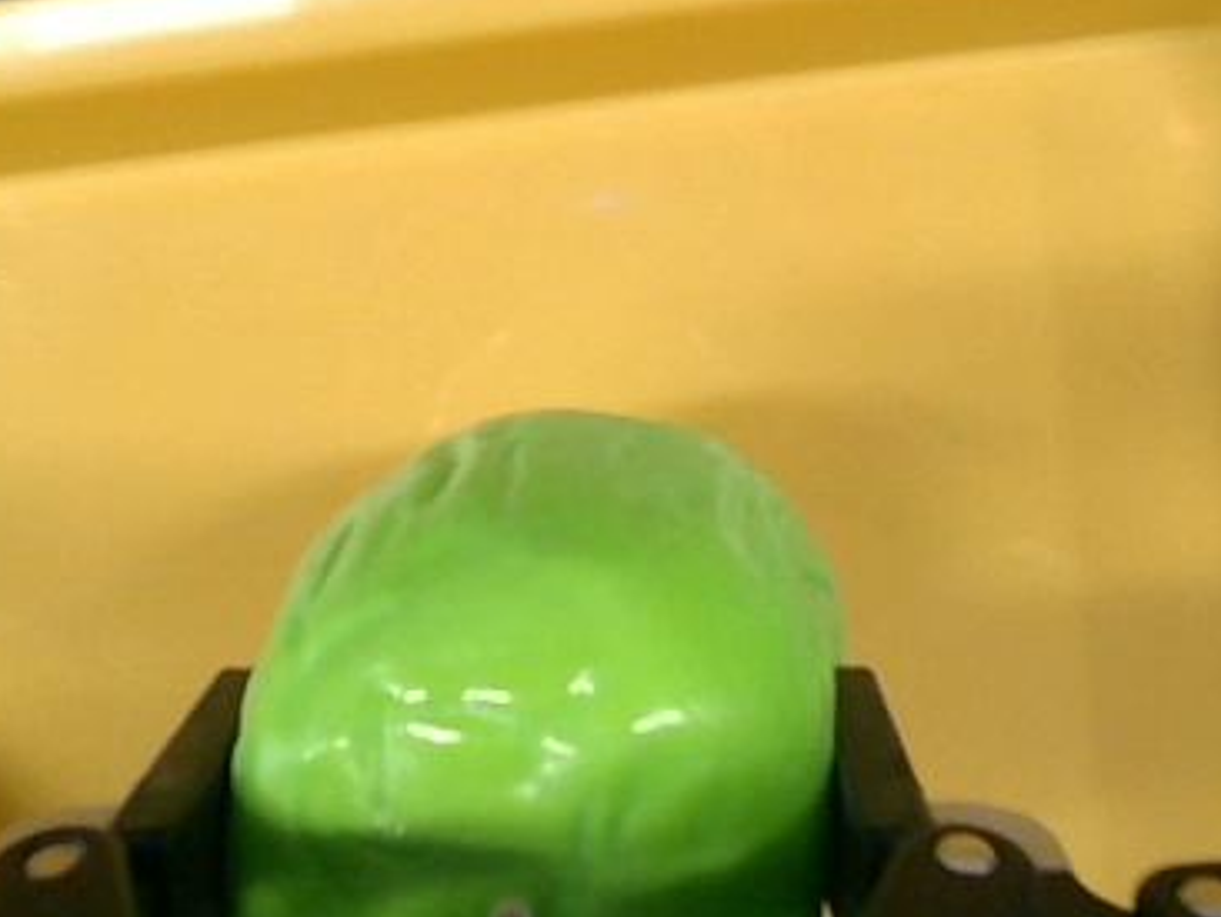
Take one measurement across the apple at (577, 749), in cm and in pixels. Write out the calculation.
Real size ≈ 6.1 cm
Opposite edges: (235, 741), (832, 756)
Size in the image = √((832 − 235)² + (756 − 741)²) = 597 px
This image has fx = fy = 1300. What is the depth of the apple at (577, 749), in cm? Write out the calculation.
Depth = focal length × real size / size in the image = 1300 × 6.1 / 597 = 13.3 cm
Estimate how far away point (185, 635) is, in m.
0.22
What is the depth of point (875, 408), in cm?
21.5
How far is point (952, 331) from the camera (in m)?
0.21
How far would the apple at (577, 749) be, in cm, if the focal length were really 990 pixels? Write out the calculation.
Depth = focal length × real size / size in the image = 990 × 6.1 / 597 = 10.1 cm
